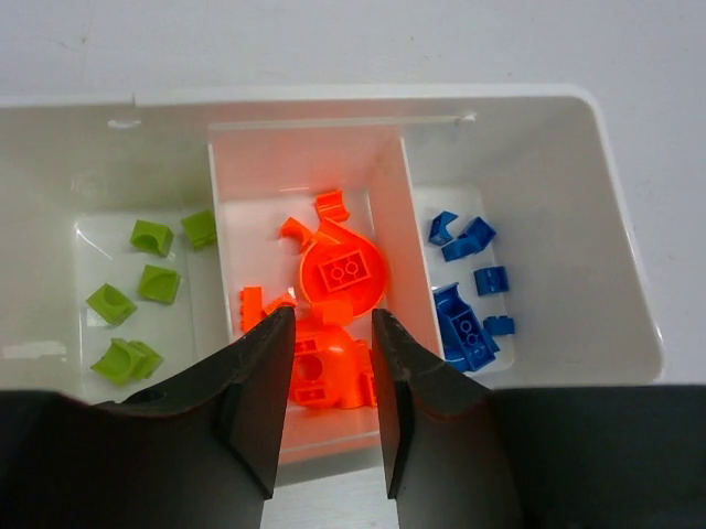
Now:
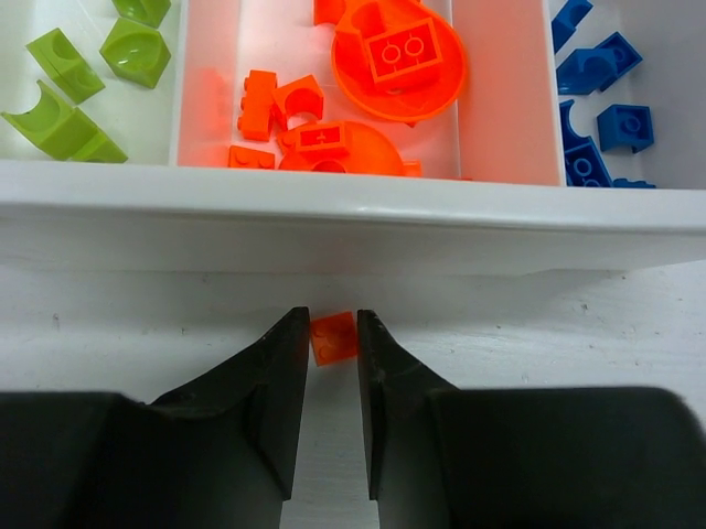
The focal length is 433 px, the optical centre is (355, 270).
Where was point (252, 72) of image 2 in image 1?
[245, 288]
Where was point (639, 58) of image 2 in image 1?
[494, 233]
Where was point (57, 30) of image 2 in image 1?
[106, 284]
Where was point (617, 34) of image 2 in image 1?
[478, 218]
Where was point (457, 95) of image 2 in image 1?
[383, 293]
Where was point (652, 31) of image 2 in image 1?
[500, 216]
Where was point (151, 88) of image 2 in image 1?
[171, 304]
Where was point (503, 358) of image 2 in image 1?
hidden
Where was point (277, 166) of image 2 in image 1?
hidden
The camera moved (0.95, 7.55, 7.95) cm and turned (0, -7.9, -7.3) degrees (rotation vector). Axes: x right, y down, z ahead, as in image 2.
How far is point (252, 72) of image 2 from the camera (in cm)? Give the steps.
Match in image 1: (245, 288)
Lens distortion: small
Without the rotation = (245, 288) rotated by (0, 7.9, 7.3) degrees = (305, 278)
Disparity in y = 278 − 72 = 206 px
Pixels from centre = 278 − 270 = 8 px
Depth = (focal length × move down − pixels from centre × move ahead) ÷ disparity = (433 × 7.55 − 8 × 7.95) ÷ 206 = (3269.15 − 63.6) ÷ 206 = 3205.55 ÷ 206 = 15.6 cm
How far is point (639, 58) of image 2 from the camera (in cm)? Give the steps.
Match in image 1: (494, 233)
Lens distortion: small
Without the rotation = (494, 233) rotated by (0, 7.9, 7.3) degrees = (567, 254)
Disparity in y = 254 − 58 = 196 px
Pixels from centre = 254 − 270 = -16 px
Depth = (focal length × move down − pixels from centre × move ahead) ÷ disparity = (433 × 7.55 − (-16) × 7.95) ÷ 196 = (3269.15 − (-127.2)) ÷ 196 = 3396.35 ÷ 196 = 17.3 cm
